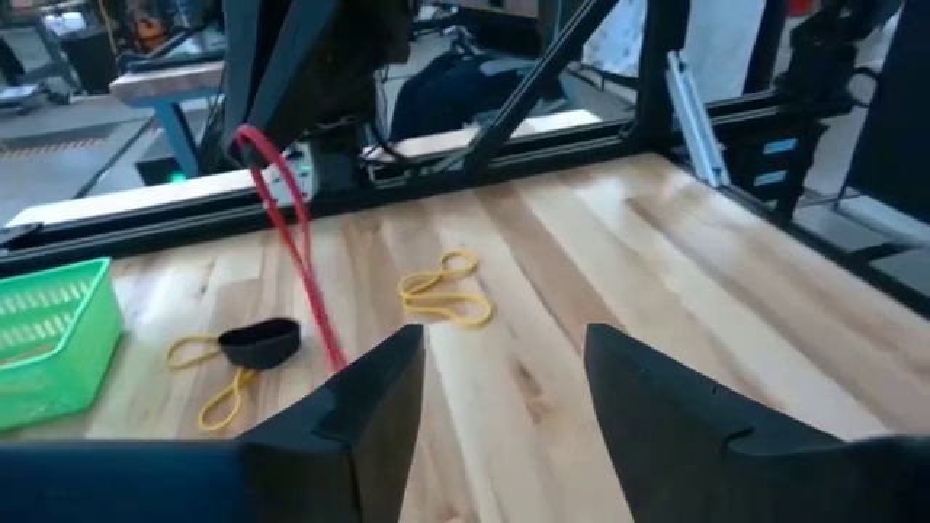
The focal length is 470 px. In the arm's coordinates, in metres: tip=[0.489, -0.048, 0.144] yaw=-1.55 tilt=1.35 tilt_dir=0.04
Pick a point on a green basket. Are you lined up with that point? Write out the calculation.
Green basket: at (60, 305)
Spot straight below the gripper: below the image
Gap right in the image ≈ -0.337 m
Gap up in the image ≈ 0.201 m
Image right, in the arm's axes = (cos(yaw), sin(yaw)) = (cos(-1.55), sin(-1.55)) = (0.021, -1.000)
Image up, in the arm's axes = (-sin(yaw), cos(yaw)) = (1.000, 0.021)
Move = gap right · image right + gap up · image up = -0.337 · (0.021, -1.000) + 0.201 · (1.000, 0.021) = (0.194, 0.341) m
Target = tip + move = (0.489, -0.048) + (0.194, 0.341) = (0.683, 0.293) m
Length of the move = √(0.194² + 0.341²) = 0.392 m
Lined up (within 0.02 m)? 0.392 ≥ 0.02, so no
